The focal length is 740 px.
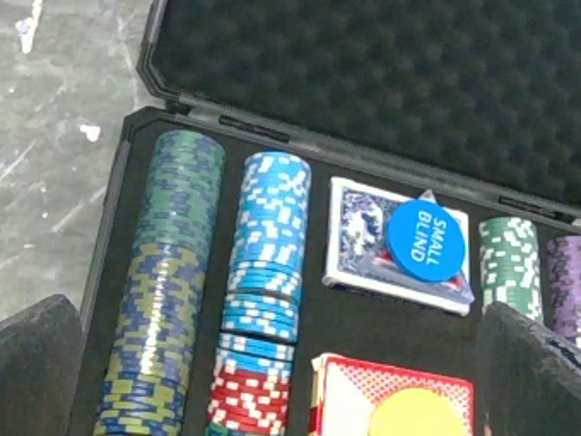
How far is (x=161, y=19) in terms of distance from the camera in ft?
1.33

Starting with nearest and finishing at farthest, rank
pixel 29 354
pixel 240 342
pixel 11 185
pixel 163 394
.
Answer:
pixel 29 354, pixel 163 394, pixel 240 342, pixel 11 185

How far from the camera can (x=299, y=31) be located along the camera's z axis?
1.445 ft

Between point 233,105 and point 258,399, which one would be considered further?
point 233,105

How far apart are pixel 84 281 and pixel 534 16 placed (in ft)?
1.05

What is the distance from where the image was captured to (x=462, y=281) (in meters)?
0.42

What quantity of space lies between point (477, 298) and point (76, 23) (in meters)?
0.31

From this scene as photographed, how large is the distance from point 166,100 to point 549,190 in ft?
0.87

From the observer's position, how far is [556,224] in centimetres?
48.4

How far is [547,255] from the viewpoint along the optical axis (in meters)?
0.47

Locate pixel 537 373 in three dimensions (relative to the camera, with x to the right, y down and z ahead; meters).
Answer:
(0.037, 0.024, 0.110)

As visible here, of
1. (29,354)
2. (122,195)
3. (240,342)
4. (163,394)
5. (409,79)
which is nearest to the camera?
(29,354)

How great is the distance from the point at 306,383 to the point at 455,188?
17.3cm

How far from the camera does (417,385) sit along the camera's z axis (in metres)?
0.39

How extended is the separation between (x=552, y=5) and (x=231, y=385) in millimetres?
314

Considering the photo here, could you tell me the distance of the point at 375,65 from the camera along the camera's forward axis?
456 millimetres

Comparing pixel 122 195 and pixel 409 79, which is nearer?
pixel 122 195

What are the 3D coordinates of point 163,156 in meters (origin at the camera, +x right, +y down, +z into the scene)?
(-0.067, -0.033, 0.395)

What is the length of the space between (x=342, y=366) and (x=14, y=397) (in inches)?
10.98

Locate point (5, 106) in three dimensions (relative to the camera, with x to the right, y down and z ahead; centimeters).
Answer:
(-16.8, -6.6, 44.0)

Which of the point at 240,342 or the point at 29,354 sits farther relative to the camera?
the point at 240,342

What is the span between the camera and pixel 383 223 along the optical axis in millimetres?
427

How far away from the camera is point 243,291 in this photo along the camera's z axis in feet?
1.23
